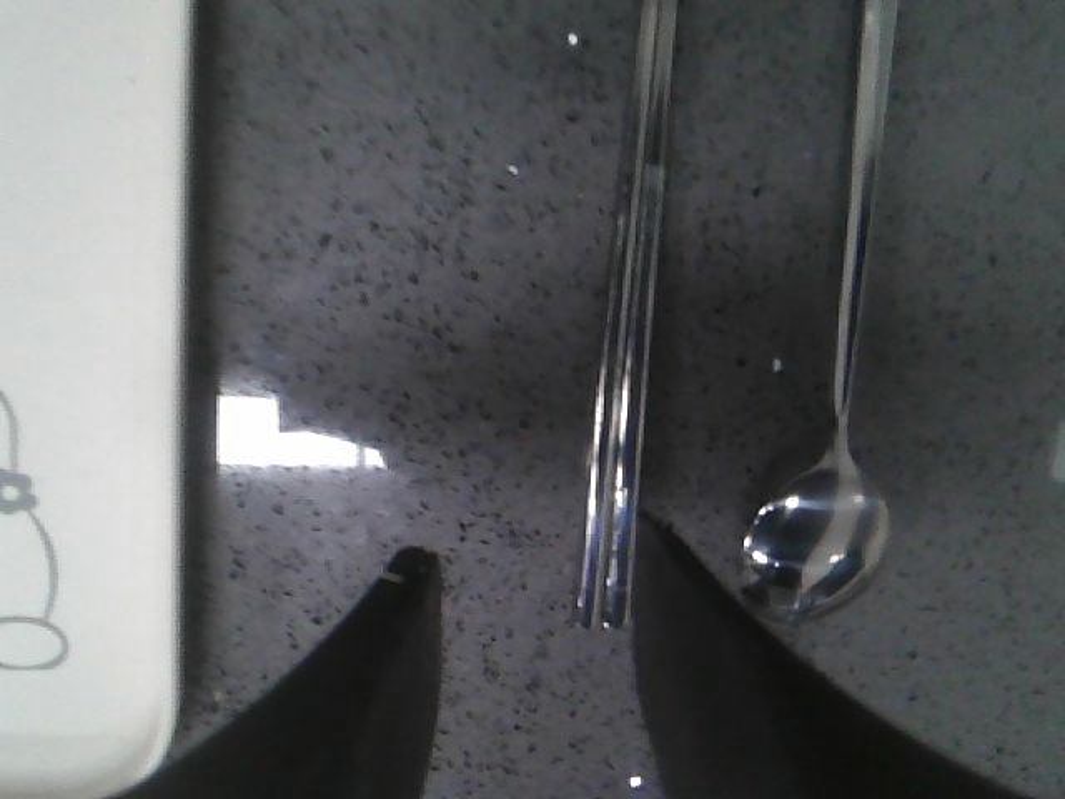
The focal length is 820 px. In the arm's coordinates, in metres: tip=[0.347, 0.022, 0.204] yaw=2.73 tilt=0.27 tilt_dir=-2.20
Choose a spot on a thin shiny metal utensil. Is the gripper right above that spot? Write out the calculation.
Thin shiny metal utensil: pixel (641, 187)
Spot straight below the gripper: (524, 478)
Gap right in the image ~ 0.029 m
Gap up in the image ~ 0.068 m
Image right, in the arm's axes = (cos(yaw), sin(yaw)) = (cos(2.73), sin(2.73)) = (-0.916, 0.400)
Image up, in the arm's axes = (-sin(yaw), cos(yaw)) = (-0.400, -0.916)
Move = gap right * image right + gap up * image up = 0.029 * (-0.916, 0.400) + 0.068 * (-0.400, -0.916) = (-0.054, -0.051) m
New position = tip + move = (0.347, 0.022) + (-0.054, -0.051) = (0.293, -0.029) m
Distance to move = sqrt((-0.054)**2 + (-0.051)**2) = 0.074 m
Lined up (within 0.02 m)? 0.074 >= 0.02, so no
